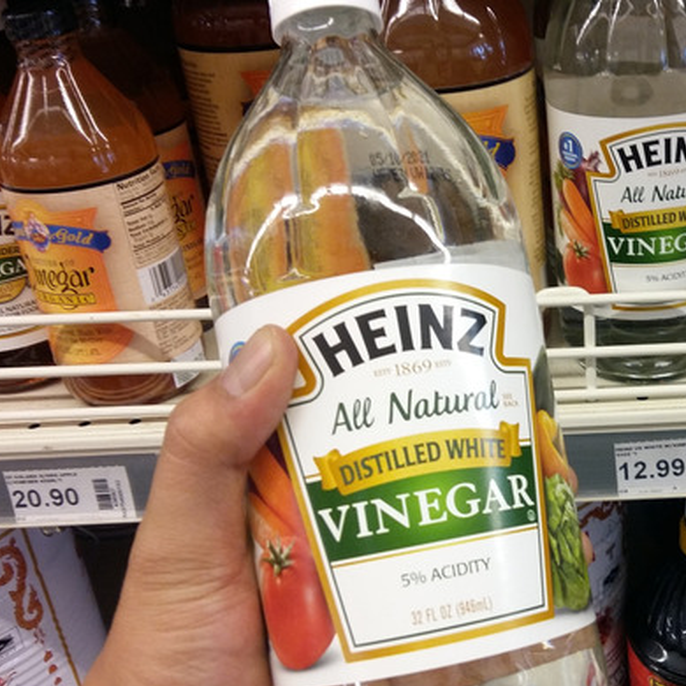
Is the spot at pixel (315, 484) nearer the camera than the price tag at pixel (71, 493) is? Yep
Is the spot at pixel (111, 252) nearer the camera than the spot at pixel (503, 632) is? Nope
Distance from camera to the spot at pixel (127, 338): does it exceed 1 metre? Nope
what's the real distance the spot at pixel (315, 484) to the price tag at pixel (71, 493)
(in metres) Around 0.194 metres
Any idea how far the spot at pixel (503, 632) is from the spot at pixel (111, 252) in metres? Around 0.258 metres
